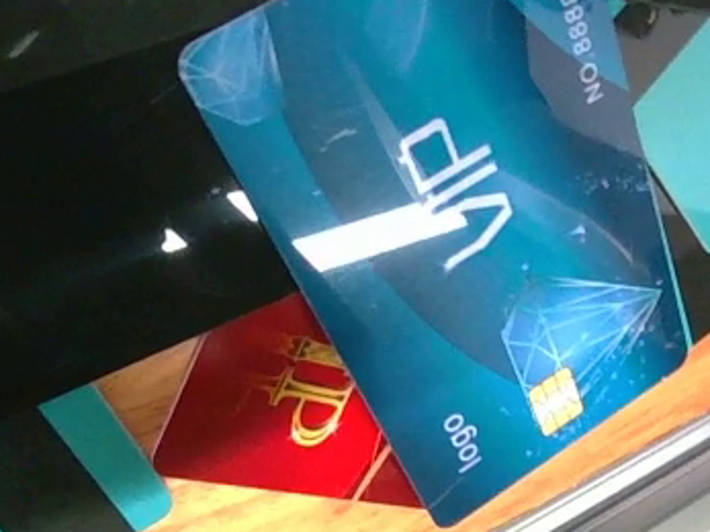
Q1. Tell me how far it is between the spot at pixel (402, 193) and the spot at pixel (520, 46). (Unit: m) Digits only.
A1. 0.024

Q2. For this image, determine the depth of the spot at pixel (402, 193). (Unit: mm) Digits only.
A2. 104

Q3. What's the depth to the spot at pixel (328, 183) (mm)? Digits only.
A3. 100

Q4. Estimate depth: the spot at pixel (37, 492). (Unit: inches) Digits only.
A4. 4.0

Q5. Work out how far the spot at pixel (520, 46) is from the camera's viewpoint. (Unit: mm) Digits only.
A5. 103

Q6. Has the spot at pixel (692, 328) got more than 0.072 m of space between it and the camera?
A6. Yes

